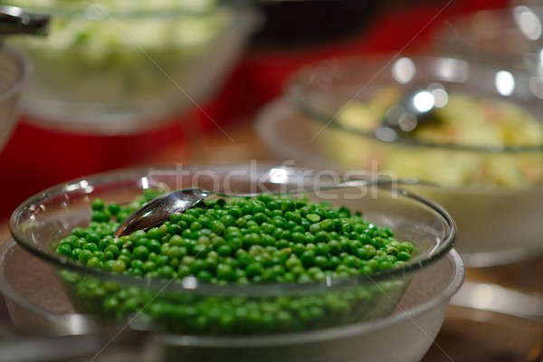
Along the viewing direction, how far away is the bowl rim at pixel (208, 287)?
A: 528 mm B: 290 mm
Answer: A: 528 mm
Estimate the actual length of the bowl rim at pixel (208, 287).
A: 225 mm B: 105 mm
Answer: A: 225 mm
